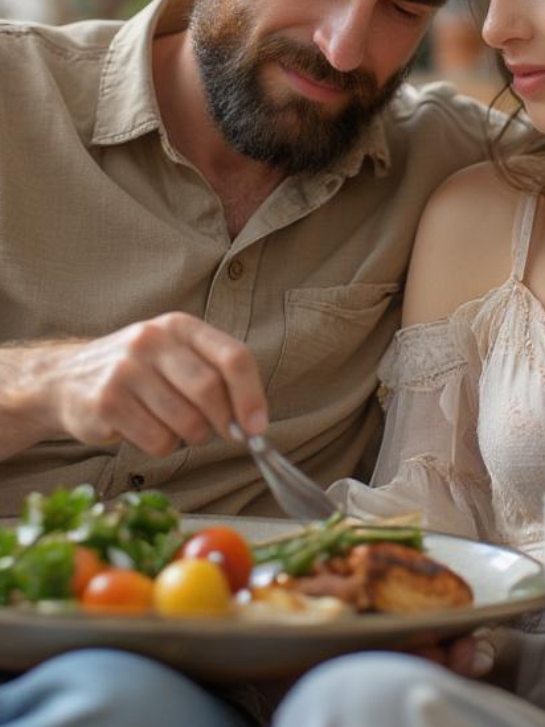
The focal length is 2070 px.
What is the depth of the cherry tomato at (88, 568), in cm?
149.6
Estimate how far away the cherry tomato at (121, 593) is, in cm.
145.9
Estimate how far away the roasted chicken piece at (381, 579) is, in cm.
150.0
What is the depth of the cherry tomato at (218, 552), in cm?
151.6
